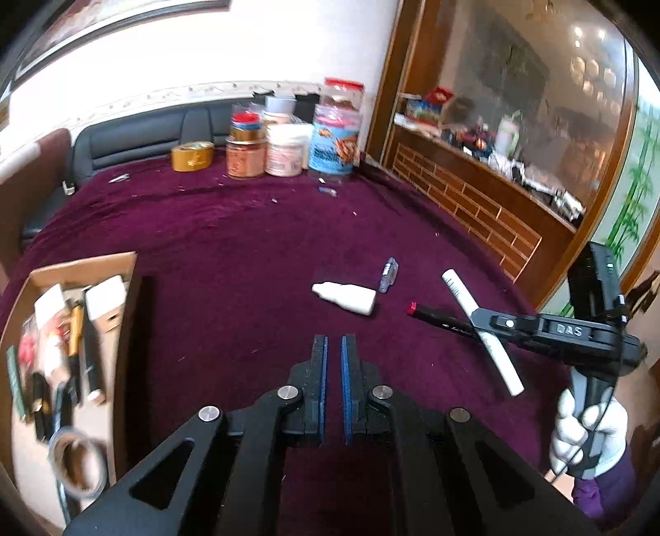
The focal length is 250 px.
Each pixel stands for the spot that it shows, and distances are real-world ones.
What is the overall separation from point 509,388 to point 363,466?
0.471ft

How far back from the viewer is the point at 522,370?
0.23 m

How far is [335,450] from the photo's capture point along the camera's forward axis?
0.512 feet

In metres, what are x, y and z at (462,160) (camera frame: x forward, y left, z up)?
(0.884, -0.557, 0.500)

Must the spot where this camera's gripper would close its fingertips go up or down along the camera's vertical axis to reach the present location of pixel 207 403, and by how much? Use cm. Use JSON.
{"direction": "down", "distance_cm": 6.3}

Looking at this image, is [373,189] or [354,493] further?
[373,189]

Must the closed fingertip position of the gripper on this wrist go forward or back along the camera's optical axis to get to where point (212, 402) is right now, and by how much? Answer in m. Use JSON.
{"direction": "forward", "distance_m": 0.034}

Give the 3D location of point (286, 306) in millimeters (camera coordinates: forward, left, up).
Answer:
(252, 45, -29)

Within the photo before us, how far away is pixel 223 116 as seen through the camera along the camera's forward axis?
1.11m

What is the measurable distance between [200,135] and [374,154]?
1133mm

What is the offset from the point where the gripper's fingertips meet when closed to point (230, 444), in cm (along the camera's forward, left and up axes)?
(-7.2, 2.9, -1.4)

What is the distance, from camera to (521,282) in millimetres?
764

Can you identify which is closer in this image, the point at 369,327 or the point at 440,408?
the point at 440,408

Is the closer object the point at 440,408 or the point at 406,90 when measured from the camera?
the point at 440,408

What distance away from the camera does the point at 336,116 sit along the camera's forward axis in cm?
41.5

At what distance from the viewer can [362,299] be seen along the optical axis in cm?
24.5

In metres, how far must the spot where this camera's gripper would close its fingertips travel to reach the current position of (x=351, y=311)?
0.13

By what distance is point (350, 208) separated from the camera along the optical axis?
0.44 m

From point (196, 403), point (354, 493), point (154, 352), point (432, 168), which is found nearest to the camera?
point (354, 493)

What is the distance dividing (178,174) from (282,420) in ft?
1.91

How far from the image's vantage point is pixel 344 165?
1.582 feet

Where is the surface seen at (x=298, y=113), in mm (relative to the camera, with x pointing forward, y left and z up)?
(1291, 194, 1000)

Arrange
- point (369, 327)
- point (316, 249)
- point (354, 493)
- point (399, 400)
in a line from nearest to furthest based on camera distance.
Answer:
point (399, 400), point (354, 493), point (369, 327), point (316, 249)

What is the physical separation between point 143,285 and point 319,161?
39.6cm

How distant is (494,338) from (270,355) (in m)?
0.20

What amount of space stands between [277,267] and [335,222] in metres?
0.14

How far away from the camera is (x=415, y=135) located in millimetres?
1120
